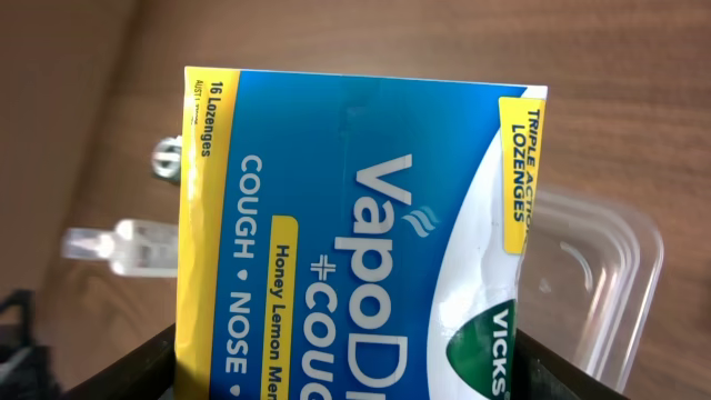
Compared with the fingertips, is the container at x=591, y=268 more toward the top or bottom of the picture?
top

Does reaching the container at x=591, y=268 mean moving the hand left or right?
right

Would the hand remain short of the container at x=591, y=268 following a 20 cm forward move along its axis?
no

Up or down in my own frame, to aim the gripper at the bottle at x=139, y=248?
down

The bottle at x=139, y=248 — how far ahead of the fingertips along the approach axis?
25.8 cm

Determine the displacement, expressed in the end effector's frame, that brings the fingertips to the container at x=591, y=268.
right 15.1 cm / down 6.3 cm / forward 11.7 cm

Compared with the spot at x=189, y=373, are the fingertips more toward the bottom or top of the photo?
top

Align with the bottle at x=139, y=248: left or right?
left

